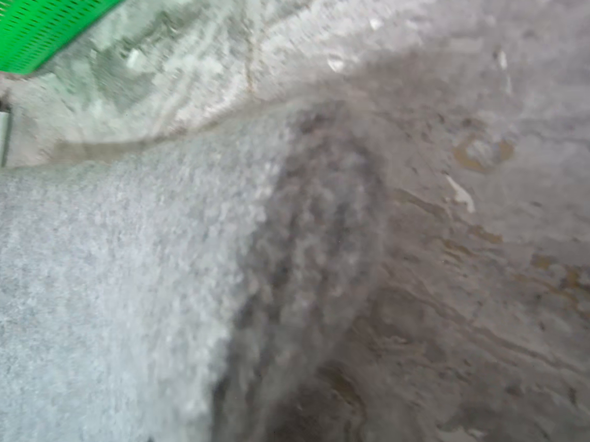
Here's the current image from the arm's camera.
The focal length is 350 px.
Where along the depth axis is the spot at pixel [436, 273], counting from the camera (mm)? Looks like 132 millimeters.
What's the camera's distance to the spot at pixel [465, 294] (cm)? 12.8 centimeters from the camera.
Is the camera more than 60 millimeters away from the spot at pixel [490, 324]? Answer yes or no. Yes
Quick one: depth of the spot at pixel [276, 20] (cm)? It's 17.2 centimeters away.
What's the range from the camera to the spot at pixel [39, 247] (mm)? Roughly 161 millimeters.
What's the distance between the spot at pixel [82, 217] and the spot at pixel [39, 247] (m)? Estimated: 0.037 meters.
